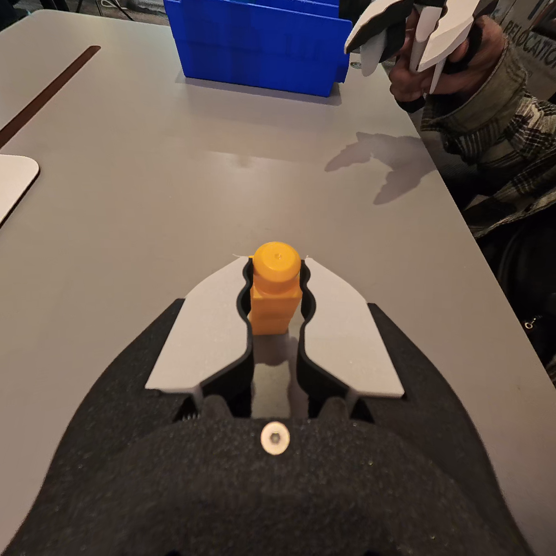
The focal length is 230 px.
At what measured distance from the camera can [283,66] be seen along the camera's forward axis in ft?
1.293

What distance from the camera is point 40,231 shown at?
23.0 cm

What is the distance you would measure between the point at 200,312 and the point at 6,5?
327.4cm

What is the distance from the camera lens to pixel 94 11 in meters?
2.362

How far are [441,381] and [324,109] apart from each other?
1.573 ft

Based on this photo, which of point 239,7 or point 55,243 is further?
point 239,7

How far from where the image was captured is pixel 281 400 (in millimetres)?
178

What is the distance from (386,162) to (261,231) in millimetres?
236

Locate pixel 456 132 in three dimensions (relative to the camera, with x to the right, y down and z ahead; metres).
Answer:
(0.265, -0.216, 0.346)

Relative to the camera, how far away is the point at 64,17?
0.491 metres

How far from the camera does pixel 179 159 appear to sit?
0.305 m

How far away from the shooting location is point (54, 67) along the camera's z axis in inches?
15.16

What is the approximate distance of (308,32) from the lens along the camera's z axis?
353mm

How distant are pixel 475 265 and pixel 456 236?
1.64 inches

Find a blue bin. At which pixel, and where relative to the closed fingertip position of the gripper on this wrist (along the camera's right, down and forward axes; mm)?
[259,45], offset (-29, -359, 227)

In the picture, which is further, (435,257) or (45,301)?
(435,257)

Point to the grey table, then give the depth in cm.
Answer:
(180, 180), 28.6 cm

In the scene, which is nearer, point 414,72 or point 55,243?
point 55,243

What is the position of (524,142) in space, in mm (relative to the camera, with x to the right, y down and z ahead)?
(365, -200, 345)
